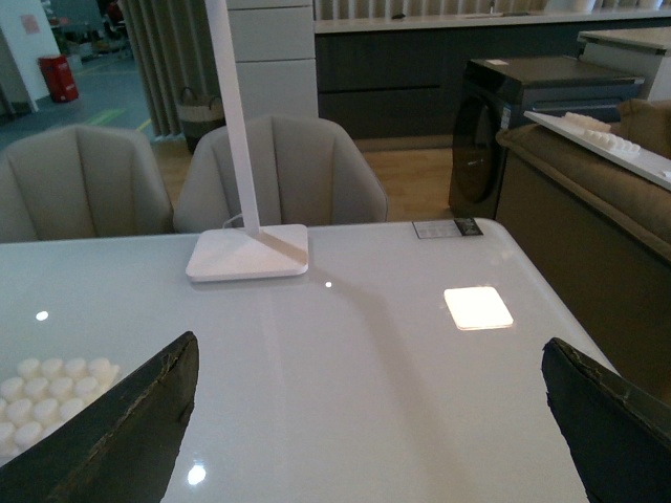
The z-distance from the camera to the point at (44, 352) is 59.8 cm.
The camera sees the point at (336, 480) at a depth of 44.5 cm.
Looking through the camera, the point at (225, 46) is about 65.2 cm away.
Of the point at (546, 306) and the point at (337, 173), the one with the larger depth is the point at (337, 173).
